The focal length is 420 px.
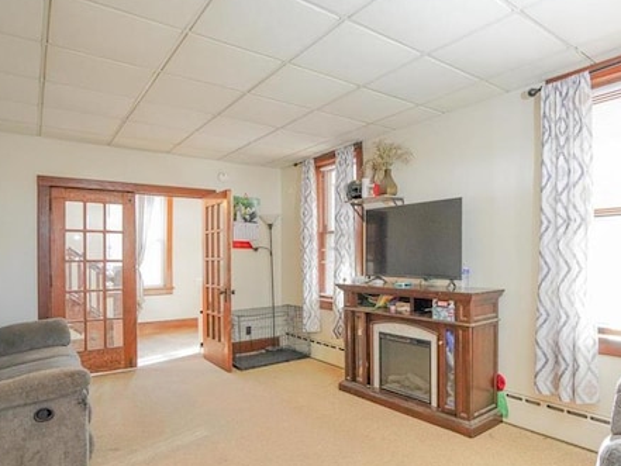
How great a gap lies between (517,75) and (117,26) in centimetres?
246

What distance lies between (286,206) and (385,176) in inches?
86.4

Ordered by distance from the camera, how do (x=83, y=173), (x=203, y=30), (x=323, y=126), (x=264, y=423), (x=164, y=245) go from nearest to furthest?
(x=203, y=30) → (x=264, y=423) → (x=323, y=126) → (x=83, y=173) → (x=164, y=245)

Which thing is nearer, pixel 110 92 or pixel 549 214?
pixel 549 214

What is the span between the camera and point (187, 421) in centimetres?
339

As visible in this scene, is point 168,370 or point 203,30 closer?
point 203,30

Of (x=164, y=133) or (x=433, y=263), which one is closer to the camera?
(x=433, y=263)

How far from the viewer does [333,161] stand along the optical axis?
4.93 meters

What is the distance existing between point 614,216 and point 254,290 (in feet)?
14.4

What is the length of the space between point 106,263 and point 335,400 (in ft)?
10.1

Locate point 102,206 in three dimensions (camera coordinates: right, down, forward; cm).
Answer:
(-229, -28, 501)

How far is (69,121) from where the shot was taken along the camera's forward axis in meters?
4.10

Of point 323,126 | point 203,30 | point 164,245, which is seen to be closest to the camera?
point 203,30

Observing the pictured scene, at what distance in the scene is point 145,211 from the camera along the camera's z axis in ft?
25.3

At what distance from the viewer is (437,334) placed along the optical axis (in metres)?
3.09

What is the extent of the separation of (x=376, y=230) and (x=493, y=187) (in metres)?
1.17

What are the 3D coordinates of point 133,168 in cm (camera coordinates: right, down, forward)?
(-199, -73, 511)

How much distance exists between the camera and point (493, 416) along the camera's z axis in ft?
9.59

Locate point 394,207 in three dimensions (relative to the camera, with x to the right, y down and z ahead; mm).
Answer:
(786, -227, 3740)

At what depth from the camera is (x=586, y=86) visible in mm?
2551

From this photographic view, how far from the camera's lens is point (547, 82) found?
2.79m

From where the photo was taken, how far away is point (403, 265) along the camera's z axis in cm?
361

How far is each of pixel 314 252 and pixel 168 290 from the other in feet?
12.7
